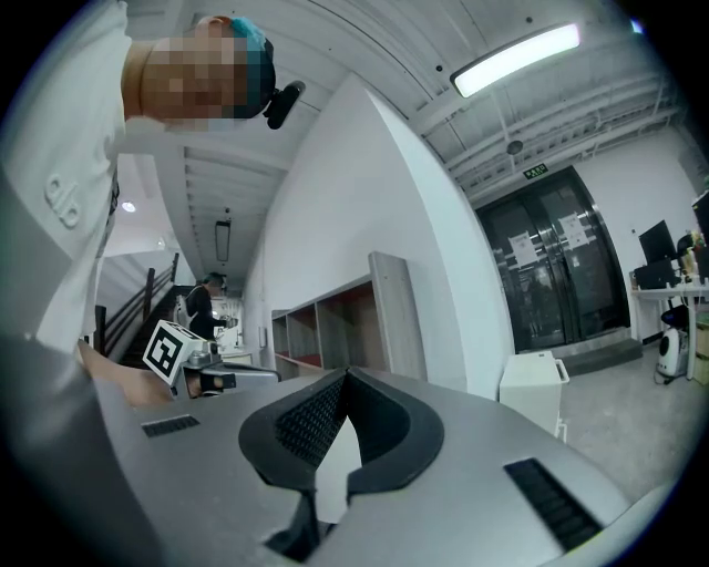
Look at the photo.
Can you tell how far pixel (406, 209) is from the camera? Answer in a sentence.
The distance from the camera to pixel (406, 209) comes out to 43.3cm.
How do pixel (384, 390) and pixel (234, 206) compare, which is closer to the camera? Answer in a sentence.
Of pixel (384, 390) and pixel (234, 206), the lower depth value goes to pixel (384, 390).
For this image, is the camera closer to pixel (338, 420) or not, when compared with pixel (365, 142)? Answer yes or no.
yes
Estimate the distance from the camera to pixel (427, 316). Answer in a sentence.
The depth of pixel (427, 316) is 37.8cm.
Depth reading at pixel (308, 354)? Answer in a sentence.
Seen from the camera, pixel (308, 354) lies at a depth of 77.1cm.
